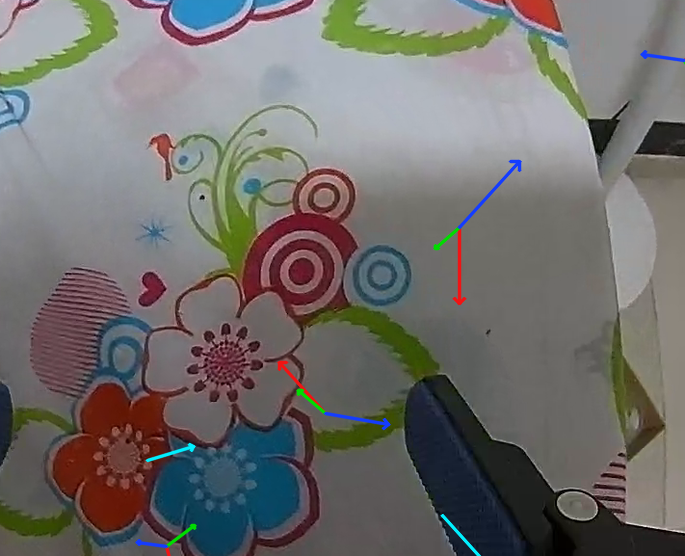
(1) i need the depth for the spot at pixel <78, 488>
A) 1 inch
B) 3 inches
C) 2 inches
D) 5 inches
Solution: D)
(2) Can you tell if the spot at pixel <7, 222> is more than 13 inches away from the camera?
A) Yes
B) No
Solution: B)
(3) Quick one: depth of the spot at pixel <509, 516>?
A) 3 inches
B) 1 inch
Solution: A)
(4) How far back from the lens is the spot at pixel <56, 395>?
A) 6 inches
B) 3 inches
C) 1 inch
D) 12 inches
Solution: A)
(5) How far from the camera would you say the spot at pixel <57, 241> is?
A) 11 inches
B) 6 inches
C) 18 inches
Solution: B)
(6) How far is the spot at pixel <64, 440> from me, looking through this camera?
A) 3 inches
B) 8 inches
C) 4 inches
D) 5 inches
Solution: D)
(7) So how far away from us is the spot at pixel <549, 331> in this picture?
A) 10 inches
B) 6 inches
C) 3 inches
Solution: B)
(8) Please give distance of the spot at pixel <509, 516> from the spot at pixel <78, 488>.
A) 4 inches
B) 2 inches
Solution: A)
